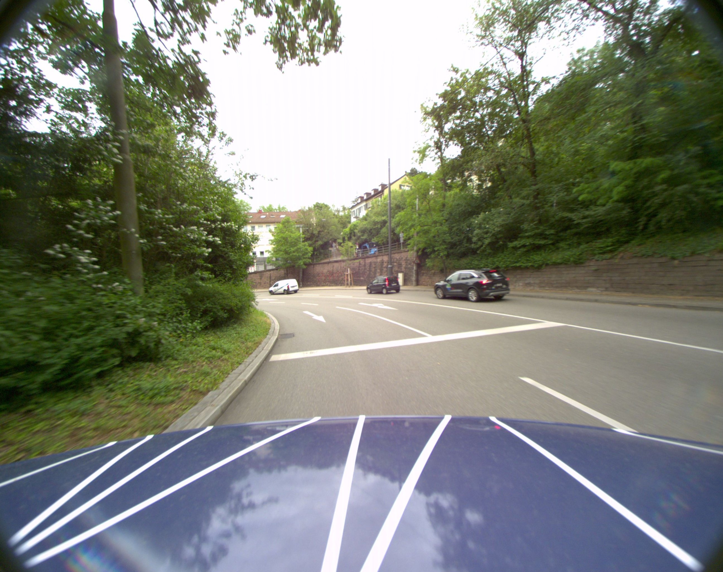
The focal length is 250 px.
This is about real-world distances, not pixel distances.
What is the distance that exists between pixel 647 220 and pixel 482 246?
36.3 ft

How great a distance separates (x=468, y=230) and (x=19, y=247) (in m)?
23.8

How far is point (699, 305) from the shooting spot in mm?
8318

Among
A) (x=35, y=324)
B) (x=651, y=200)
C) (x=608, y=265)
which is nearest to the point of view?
(x=35, y=324)

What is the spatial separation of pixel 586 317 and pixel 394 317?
645 centimetres

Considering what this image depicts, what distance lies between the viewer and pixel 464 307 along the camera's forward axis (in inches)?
479

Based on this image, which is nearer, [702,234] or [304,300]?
[702,234]

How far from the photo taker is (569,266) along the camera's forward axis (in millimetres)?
14259

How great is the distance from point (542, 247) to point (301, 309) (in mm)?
16500

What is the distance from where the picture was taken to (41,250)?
6.23m

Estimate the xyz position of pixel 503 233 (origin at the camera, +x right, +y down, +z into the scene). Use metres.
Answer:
(10.01, -3.89, 18.03)

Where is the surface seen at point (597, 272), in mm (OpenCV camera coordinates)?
(11926, -852, 12914)

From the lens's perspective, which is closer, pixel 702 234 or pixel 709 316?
pixel 709 316

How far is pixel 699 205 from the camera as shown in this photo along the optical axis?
31.3 ft

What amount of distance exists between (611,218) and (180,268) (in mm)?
17235

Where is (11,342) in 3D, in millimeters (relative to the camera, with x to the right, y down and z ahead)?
(-3635, 554, 2622)

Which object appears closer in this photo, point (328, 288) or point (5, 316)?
point (5, 316)

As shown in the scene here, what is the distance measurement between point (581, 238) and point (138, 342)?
19483mm

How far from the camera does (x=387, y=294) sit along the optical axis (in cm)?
2198

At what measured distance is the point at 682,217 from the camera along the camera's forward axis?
9.57 m

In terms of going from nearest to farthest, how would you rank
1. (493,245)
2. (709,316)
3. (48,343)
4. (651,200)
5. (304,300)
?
(48,343), (709,316), (651,200), (493,245), (304,300)

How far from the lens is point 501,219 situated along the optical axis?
58.8 feet

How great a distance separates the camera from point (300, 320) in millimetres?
12375
